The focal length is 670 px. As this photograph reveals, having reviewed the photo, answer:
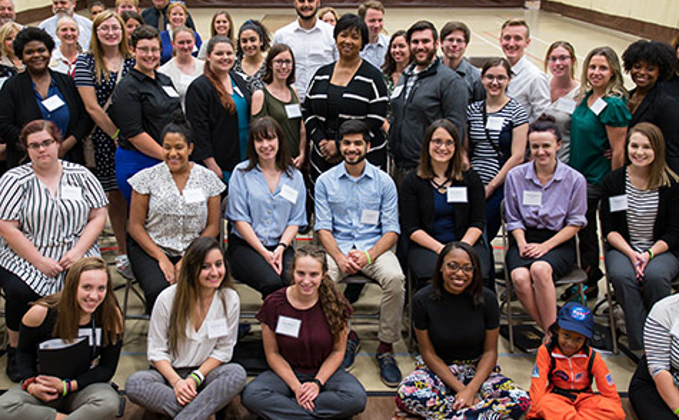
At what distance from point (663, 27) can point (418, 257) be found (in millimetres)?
12309

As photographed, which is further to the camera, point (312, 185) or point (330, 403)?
point (312, 185)

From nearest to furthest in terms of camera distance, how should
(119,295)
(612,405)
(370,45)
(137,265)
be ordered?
(612,405)
(137,265)
(119,295)
(370,45)

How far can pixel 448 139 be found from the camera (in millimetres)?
4036

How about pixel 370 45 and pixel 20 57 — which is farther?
pixel 370 45

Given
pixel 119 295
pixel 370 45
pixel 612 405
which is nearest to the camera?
pixel 612 405

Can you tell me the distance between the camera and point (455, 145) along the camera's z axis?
13.3 feet

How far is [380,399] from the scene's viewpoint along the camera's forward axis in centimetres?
376

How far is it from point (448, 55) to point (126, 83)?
7.42 feet

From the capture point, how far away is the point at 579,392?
11.3ft

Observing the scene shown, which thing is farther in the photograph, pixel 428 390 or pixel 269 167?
pixel 269 167

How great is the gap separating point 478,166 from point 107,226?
130 inches

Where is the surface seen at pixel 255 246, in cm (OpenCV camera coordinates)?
(-52, 22, 412)

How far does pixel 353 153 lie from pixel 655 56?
2158 mm

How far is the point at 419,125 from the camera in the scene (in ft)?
15.0

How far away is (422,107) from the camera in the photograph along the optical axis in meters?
4.51

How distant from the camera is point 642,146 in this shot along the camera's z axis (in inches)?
158

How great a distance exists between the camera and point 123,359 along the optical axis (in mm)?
4121

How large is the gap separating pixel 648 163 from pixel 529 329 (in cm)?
129

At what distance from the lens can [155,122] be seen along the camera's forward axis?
14.6 ft

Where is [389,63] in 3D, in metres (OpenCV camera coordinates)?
(0.39, -1.15, 5.27)

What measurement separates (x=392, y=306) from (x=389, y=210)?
0.60 m

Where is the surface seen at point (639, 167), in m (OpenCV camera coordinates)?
(1.83, -0.26, 4.14)
